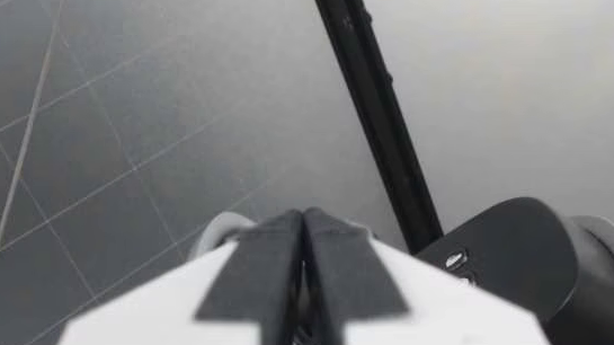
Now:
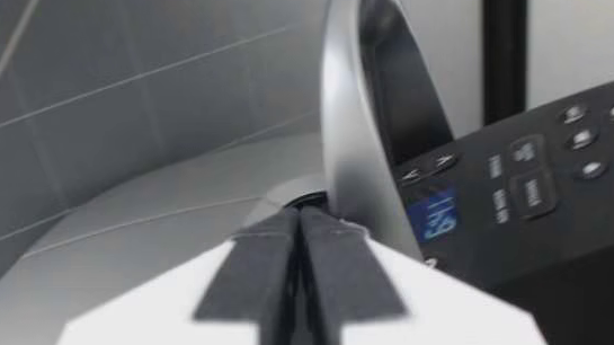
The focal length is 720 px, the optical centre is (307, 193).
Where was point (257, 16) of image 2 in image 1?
[183, 218]
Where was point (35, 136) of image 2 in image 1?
out of view
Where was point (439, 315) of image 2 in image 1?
on the gripper
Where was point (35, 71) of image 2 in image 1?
[6, 320]
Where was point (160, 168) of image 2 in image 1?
out of view
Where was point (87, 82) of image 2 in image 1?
[52, 316]
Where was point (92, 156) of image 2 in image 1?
out of view
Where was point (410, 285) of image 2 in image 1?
on the gripper
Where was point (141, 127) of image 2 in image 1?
hidden
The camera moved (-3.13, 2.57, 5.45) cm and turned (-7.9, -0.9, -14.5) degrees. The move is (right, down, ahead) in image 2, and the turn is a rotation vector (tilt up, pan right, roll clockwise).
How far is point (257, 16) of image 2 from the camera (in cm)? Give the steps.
In image 1: (183, 218)
Lens distortion: small
Corrected for the turn = (183, 218) rotated by (7.9, 0.9, 14.5) degrees = (204, 89)
Parallax in y = 89 - 16 = 73 px
Pixels from centre = 89 - 193 = -104 px
Depth = (focal length · move down - pixels from centre · move ahead) / parallax = (720 · 2.57 - (-104) · 5.45) / 73 = (1850.4 - (-566.8)) / 73 = 2417.2 / 73 = 33.1 cm
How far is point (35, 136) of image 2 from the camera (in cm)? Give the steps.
In image 1: out of view, so can't triangulate
Depth by eye ≈ 29.7 cm
